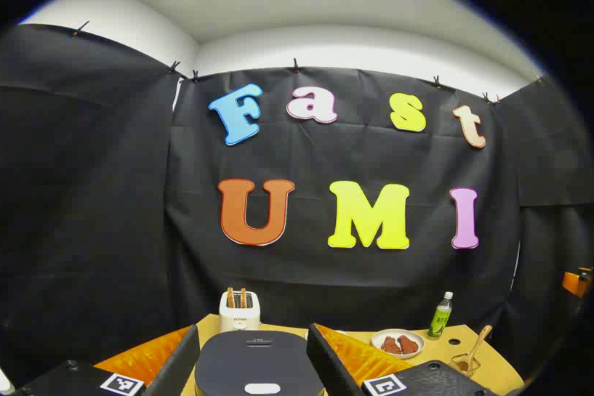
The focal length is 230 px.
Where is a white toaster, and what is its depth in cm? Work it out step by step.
Position in the image: (238, 311)
Edges: (218, 310), (259, 308)
Apparent size = √((259 - 218)² + (310 - 308)²) = 41 px
True size ≈ 11.4 cm
Distance = focal length × true size / apparent size = 230 × 11.4 / 41 = 64.0 cm
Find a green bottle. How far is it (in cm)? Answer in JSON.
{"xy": [440, 314], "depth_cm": 56.2}
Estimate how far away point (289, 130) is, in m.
0.877
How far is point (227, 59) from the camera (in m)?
0.910
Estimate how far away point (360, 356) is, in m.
0.097
